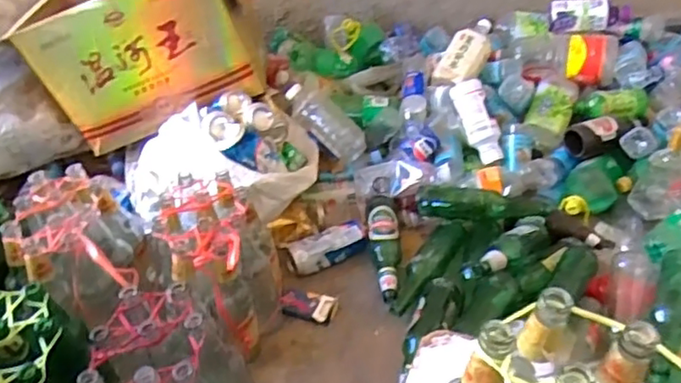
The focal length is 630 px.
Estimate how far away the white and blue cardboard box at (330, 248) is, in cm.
127.2
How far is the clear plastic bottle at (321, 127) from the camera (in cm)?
138.4
